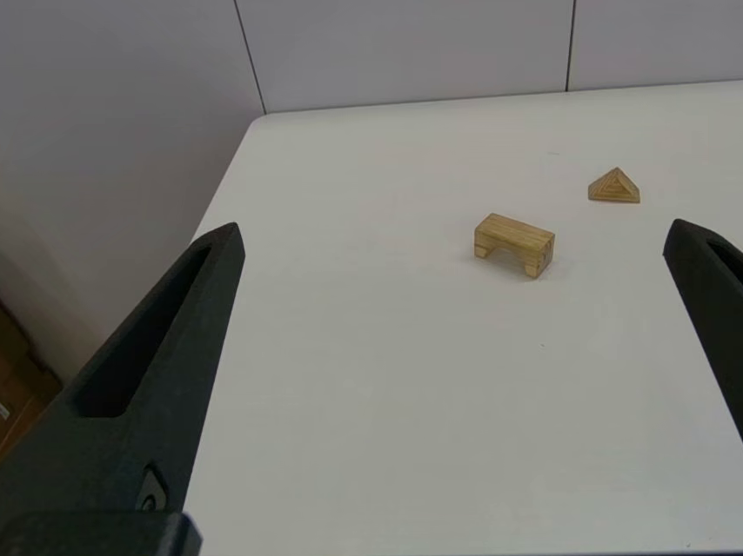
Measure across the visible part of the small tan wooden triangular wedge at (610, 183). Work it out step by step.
True size ≈ 4.1 cm
Edges: (591, 183), (635, 185)
Apparent size = √((635 - 591)² + (185 - 183)²) = 44 px
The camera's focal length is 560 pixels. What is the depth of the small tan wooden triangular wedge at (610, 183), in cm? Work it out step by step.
Distance = focal length × true size / apparent size = 560 × 4.1 / 44 = 52.2 cm
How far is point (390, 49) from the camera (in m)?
0.681
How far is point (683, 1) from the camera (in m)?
0.644
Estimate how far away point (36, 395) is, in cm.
115.8
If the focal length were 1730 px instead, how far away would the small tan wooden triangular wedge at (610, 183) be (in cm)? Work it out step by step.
Distance = focal length × true size / apparent size = 1730 × 4.1 / 44 = 161.2 cm
